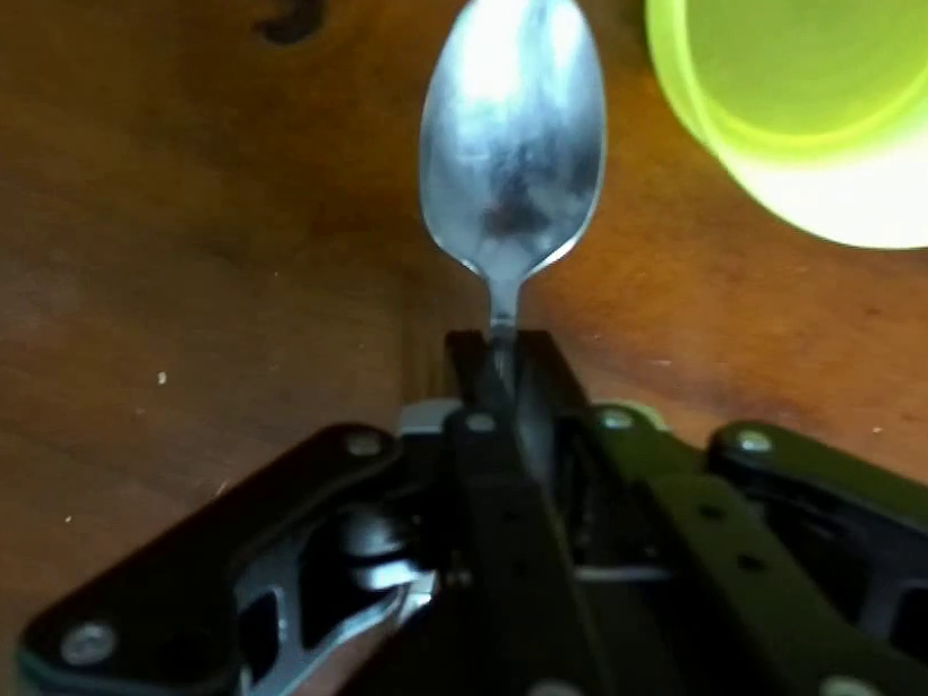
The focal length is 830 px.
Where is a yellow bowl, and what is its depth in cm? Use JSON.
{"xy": [858, 9], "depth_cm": 22.3}
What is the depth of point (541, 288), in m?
0.242
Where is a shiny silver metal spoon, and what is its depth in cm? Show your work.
Pixel: (510, 143)
Endpoints: (420, 157), (603, 157)
Size in the image = 603 - 420 = 183 px
Physical size: about 3.5 cm
Distance = focal length * physical size / size in the image = 830 * 3.5 / 183 = 15.9 cm
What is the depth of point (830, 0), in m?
0.223
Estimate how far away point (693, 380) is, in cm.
25.3
